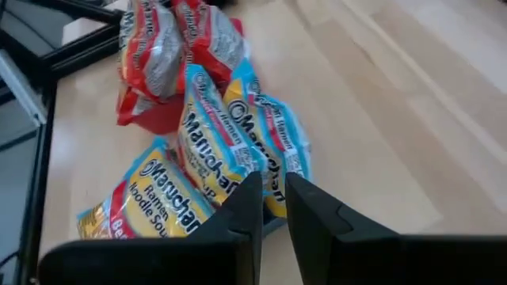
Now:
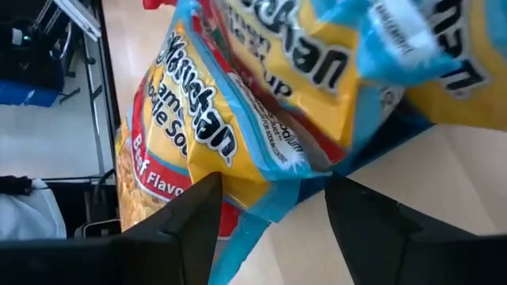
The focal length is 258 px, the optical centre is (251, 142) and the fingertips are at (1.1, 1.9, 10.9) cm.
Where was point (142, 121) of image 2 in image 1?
[123, 211]
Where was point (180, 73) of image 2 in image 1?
[165, 187]
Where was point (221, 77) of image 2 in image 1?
[192, 191]
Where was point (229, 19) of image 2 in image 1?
[189, 157]
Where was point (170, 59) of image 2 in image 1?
[158, 178]
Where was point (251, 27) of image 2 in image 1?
[201, 165]
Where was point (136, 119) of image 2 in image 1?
[116, 209]
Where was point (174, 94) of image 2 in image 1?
[159, 199]
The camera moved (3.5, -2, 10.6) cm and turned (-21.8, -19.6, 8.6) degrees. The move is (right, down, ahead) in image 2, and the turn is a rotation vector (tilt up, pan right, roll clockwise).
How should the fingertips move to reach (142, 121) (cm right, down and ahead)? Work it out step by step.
In image 1: (123, 211)
Lens distortion: small
Without the rotation = (123, 211) rotated by (21.8, 19.6, -8.6) degrees = (226, 119)
Shift in x = 226 − 142 = 84 px
Pixels from centre = 226 − 251 = -25 px
Depth = (focal length × move right − pixels from centre × move ahead) / shift = (258 × 3.5 − (-25) × 10.6) / 84 = (903 − (-265)) / 84 = 1168 / 84 = 13.9 cm
Right of the camera = (x − centre x) × depth / focal length = (142 − 251) × 13.9 / 258 = -5.9 cm
Down from the camera = (y − centre y) × depth / focal length = (121 − 142) × 13.9 / 258 = -1.1 cm
Offset = (right, down, depth) − fingertips = (-5.9, -1.1, 13.9) − (1.1, 1.9, 10.9) = (-7.0, -3.0, 3.0) cm
Between the fingers? no
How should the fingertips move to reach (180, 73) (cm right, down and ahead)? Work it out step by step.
In image 1: (165, 187)
Lens distortion: small
Without the rotation = (165, 187) rotated by (21.8, 19.6, -8.6) degrees = (257, 93)
Shift in x = 257 − 180 = 77 px
Pixels from centre = 257 − 251 = 6 px
Depth = (focal length × move right − pixels from centre × move ahead) / shift = (258 × 3.5 − 6 × 10.6) / 77 = (903 − 63.6) / 77 = 839.4 / 77 = 10.9 cm
Right of the camera = (x − centre x) × depth / focal length = (180 − 251) × 10.9 / 258 = -3.0 cm
Down from the camera = (y − centre y) × depth / focal length = (73 − 142) × 10.9 / 258 = -2.9 cm
Offset = (right, down, depth) − fingertips = (-3.0, -2.9, 10.9) − (1.1, 1.9, 10.9) = (-4.1, -4.8, 0.0) cm
Between the fingers? no
